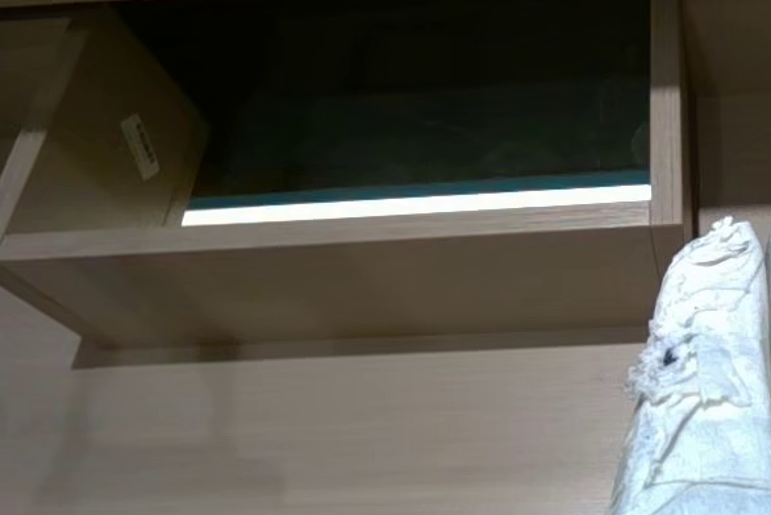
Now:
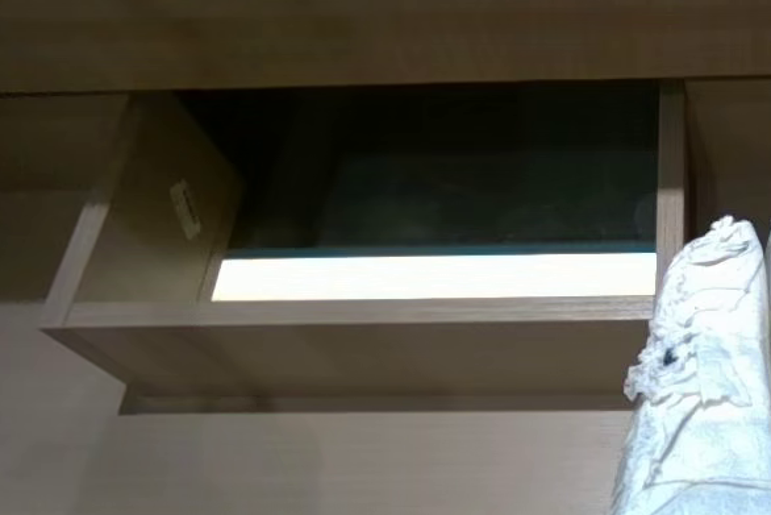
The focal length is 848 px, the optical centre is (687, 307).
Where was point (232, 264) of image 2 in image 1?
[196, 212]
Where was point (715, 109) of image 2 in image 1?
[713, 10]
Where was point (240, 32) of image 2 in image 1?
out of view
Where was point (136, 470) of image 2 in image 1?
[94, 427]
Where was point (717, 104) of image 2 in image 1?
[716, 3]
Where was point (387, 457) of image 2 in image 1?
[366, 403]
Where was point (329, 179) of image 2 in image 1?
[304, 122]
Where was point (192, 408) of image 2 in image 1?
[155, 359]
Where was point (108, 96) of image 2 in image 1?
[50, 21]
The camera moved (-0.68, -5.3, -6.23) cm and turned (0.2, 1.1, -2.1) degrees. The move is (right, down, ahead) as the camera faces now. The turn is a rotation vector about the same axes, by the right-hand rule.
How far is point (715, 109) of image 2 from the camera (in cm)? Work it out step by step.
Match in image 1: (713, 10)
Lens distortion: small
Without the rotation = (713, 10) rotated by (-0.2, -1.1, 2.1) degrees = (707, 14)
Shift in y = 14 − 109 = -95 px
Pixels from centre = 14 − 307 = -293 px
Depth = (focal length × move down − pixels from centre × move ahead) / shift = (848 × (-5.3) − (-293) × (-6.23)) / (-95) = (-4494.4 − 1825.39) / (-95) = -6319.79 / (-95) = 66.5 cm
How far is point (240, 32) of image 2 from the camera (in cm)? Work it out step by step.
Match in image 1: out of view, so can't triangulate
Depth ≈ 52.4 cm
